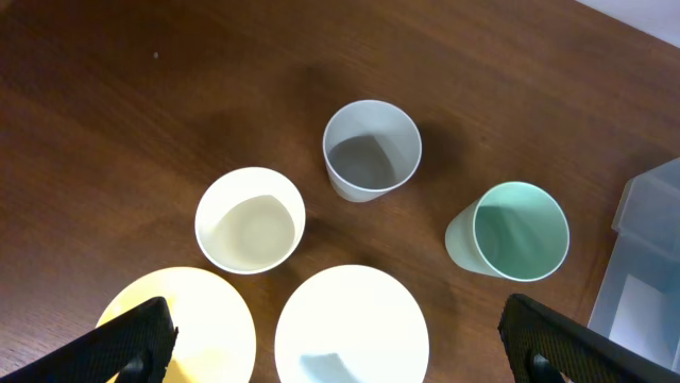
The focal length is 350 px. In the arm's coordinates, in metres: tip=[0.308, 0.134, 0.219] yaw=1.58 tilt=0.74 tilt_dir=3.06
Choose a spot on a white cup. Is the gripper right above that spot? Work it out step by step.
White cup: pixel (372, 136)
Spot straight below the gripper: (319, 299)
Offset right in the image ≈ 0.046 m
Offset up in the image ≈ 0.146 m
Image right, in the arm's axes = (cos(yaw), sin(yaw)) = (cos(1.58), sin(1.58)) = (-0.009, 1.000)
Image up, in the arm's axes = (-sin(yaw), cos(yaw)) = (-1.000, -0.009)
Move = offset right × image right + offset up × image up = 0.046 × (-0.009, 1.000) + 0.146 × (-1.000, -0.009) = (-0.146, 0.045) m
Target = tip + move = (0.308, 0.134) + (-0.146, 0.045) = (0.162, 0.179) m
Distance to move = √((-0.146)² + 0.045²) = 0.153 m
Lined up (within 0.02 m)? 0.153 ≥ 0.02, so no
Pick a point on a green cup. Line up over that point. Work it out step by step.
Green cup: pixel (508, 233)
Spot straight below the gripper: (319, 299)
Offset right in the image ≈ 0.180 m
Offset up in the image ≈ 0.060 m
Image right, in the arm's axes = (cos(yaw), sin(yaw)) = (cos(1.58), sin(1.58)) = (-0.009, 1.000)
Image up, in the arm's axes = (-sin(yaw), cos(yaw)) = (-1.000, -0.009)
Move = offset right × image right + offset up × image up = 0.180 × (-0.009, 1.000) + 0.060 × (-1.000, -0.009) = (-0.062, 0.179) m
Target = tip + move = (0.308, 0.134) + (-0.062, 0.179) = (0.246, 0.313) m
Distance to move = √((-0.062)² + 0.179²) = 0.189 m
Already lined up (within 0.02 m)? 0.189 ≥ 0.02, so no
